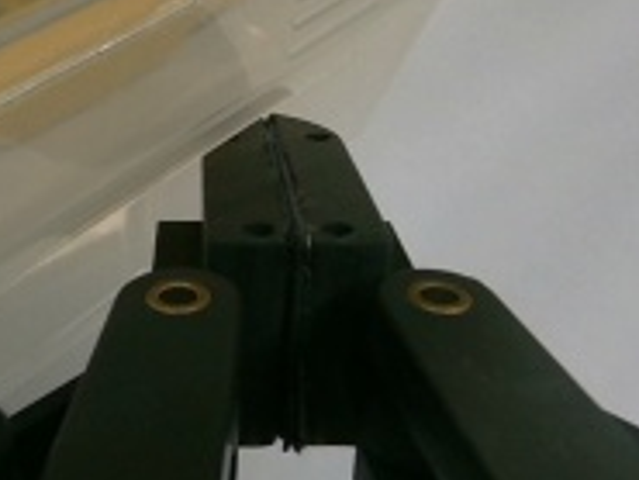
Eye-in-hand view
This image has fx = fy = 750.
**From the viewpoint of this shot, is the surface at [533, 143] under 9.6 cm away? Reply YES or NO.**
NO.

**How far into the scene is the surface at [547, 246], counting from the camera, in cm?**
19.8 cm.

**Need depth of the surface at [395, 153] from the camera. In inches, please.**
7.8 in.

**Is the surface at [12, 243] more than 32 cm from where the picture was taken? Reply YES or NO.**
NO.

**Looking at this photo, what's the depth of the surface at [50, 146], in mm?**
172 mm.

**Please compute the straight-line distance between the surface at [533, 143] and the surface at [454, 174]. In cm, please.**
2.8 cm.

